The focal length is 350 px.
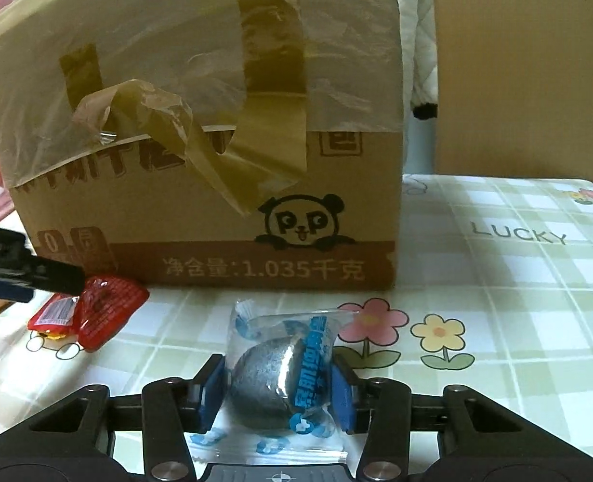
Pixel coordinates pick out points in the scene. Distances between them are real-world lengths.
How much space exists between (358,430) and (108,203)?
0.673 ft

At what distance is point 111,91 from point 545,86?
1.722ft

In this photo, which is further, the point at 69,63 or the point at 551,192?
the point at 551,192

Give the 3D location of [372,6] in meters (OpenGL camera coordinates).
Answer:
(0.036, 0.108, -0.137)

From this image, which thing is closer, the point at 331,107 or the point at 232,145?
the point at 232,145

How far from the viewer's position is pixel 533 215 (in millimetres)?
287

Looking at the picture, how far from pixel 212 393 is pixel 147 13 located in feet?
0.586

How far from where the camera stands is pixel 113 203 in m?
0.214

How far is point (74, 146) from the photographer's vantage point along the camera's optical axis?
7.55 inches

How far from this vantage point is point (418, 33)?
597mm

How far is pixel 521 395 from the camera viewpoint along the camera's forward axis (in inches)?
5.45

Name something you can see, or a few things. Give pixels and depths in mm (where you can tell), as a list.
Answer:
- box (207, 138)
- green checked cloth (534, 306): 188 mm
- dark round snack (282, 379): 115 mm
- red packet (96, 314): 207 mm
- brown door (530, 56): 379 mm

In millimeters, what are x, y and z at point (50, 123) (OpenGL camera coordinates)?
(-157, 82, -186)

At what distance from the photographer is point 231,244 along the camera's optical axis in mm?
216

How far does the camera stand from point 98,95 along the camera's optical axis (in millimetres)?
142

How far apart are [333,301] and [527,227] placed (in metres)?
0.196

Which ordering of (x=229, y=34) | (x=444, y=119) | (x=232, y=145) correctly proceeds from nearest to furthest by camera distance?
1. (x=232, y=145)
2. (x=229, y=34)
3. (x=444, y=119)

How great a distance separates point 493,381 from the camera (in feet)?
0.491
